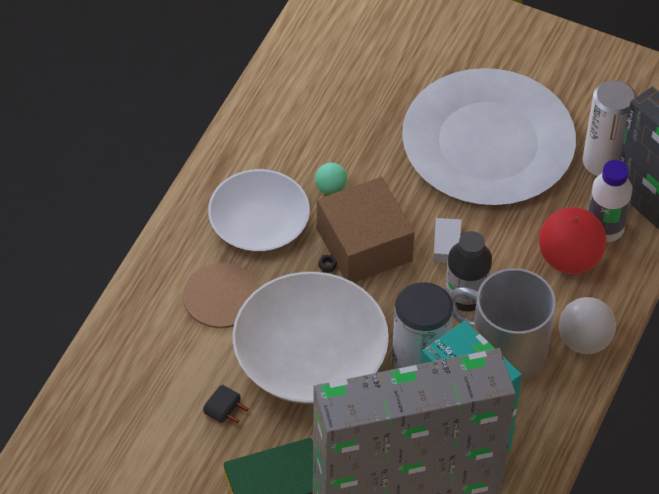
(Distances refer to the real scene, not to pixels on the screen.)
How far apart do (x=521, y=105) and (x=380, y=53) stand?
0.200 meters

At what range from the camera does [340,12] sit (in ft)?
9.715

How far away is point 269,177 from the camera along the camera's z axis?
9.121 ft

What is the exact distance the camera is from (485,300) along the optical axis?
2.625 meters

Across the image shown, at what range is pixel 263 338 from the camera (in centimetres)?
264.8

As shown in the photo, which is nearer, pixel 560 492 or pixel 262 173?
pixel 560 492

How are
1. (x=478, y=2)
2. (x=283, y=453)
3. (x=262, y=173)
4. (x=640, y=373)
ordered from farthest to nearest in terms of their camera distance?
1. (x=640, y=373)
2. (x=478, y=2)
3. (x=262, y=173)
4. (x=283, y=453)

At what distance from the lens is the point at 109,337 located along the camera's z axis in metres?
2.662

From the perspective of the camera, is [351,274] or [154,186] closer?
[351,274]

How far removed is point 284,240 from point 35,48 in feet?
4.890

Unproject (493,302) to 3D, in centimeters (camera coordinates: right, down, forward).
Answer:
(19.3, 6.5, 264.3)

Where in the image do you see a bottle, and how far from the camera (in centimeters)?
(612, 198), 268.3 centimeters

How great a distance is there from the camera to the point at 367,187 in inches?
107.04

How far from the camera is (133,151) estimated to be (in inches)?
155.99

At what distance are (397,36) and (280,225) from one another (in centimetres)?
34.2

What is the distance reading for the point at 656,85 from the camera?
113.99 inches

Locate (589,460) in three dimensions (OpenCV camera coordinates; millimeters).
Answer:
(417, 343, 3609)

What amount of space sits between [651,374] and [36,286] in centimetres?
103.7

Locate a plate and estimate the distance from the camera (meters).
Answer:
(488,136), 2.839 meters
